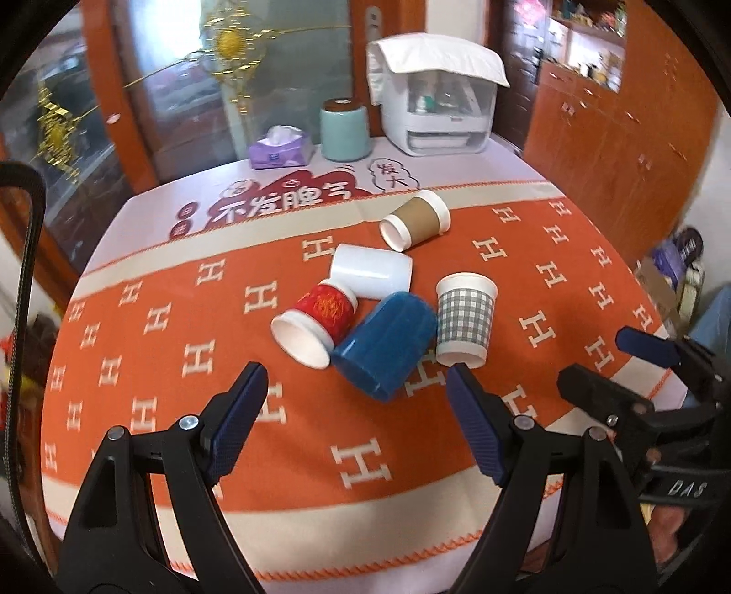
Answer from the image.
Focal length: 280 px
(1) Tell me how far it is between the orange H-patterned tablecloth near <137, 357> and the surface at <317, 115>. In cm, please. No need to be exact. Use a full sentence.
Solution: distance from the orange H-patterned tablecloth near <137, 357> to the surface at <317, 115> is roughly 74 centimeters
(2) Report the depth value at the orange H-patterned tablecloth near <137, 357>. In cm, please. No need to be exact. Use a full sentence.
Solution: Judging by eye, the orange H-patterned tablecloth near <137, 357> is 31 centimeters from the camera.
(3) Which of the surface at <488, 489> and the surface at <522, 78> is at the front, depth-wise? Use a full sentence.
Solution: In the depth comparison of the surface at <488, 489> and the surface at <522, 78>, the closer one is the surface at <488, 489>.
